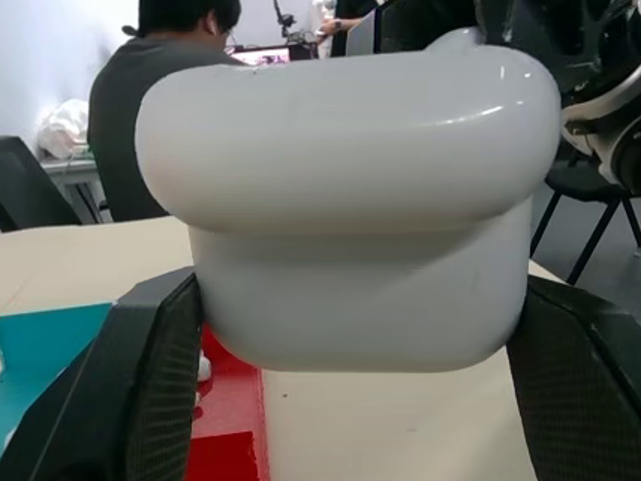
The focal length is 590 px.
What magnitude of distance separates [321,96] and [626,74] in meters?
0.234

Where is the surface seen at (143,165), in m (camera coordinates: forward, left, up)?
(0.083, 0.025, 0.010)

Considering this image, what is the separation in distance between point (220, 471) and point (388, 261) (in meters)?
0.184

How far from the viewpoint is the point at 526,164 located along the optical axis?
0.072 meters

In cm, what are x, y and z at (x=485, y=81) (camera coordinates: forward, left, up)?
(7.3, -2.0, 1.9)

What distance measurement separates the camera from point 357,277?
0.276 feet

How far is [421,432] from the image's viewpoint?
1.004ft

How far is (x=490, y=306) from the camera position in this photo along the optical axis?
0.083 m

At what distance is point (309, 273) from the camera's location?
0.280 feet

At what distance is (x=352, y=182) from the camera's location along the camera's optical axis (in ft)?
0.240

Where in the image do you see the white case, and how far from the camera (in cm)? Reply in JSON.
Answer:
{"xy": [355, 203], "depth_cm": 7.5}

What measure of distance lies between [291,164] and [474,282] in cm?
3.0

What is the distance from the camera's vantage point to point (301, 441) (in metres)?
0.303

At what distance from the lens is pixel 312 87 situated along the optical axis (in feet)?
0.253

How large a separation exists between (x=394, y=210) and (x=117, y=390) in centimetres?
3.9
